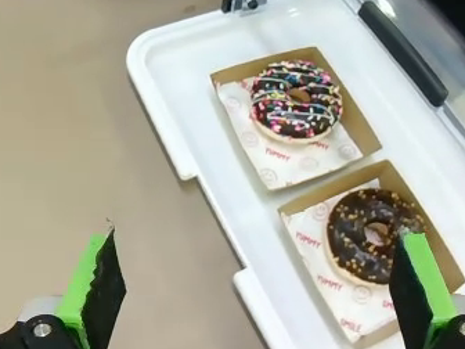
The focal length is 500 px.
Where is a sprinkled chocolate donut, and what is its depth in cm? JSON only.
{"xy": [295, 96], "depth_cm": 50.0}
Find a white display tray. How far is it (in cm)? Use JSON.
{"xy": [172, 60], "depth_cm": 53.8}
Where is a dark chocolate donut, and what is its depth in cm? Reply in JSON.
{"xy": [378, 209], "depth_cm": 44.1}
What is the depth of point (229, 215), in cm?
45.2
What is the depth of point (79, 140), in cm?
48.5
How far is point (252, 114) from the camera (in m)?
0.502
